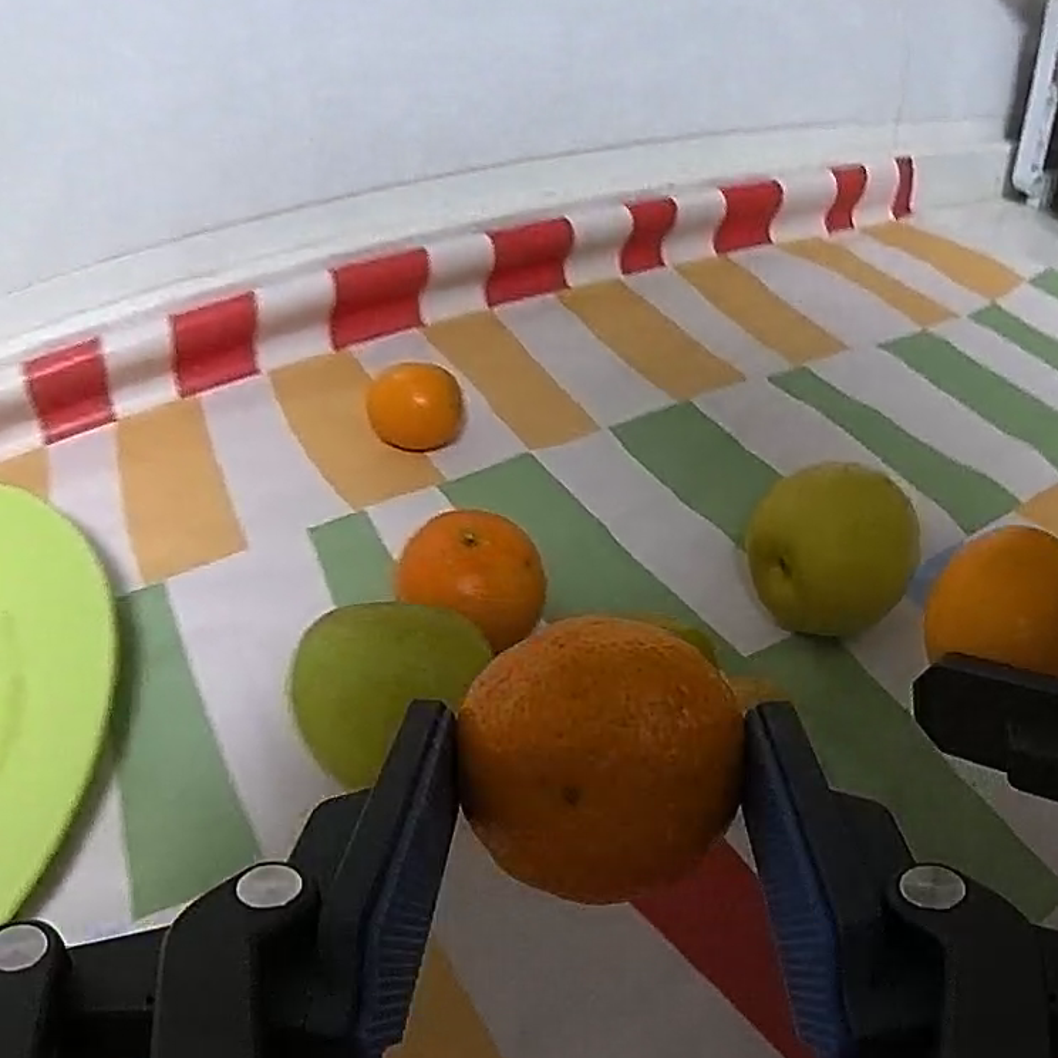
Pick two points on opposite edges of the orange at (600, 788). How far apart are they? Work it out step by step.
Physical size ≈ 3.9 cm
Endpoints: (600, 616), (600, 902)
Size in the image = 902 − 616 = 286 px
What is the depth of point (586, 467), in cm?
31.0
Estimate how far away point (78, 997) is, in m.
0.06
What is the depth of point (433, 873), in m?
0.09
